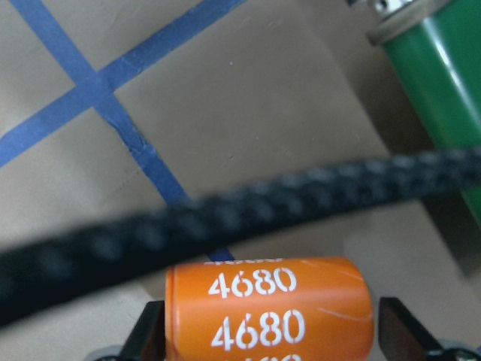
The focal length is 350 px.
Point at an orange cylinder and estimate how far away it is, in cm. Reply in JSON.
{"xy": [299, 308], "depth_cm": 12.2}
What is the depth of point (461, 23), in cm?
9.8
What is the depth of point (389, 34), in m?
0.11
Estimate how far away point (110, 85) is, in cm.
15.0
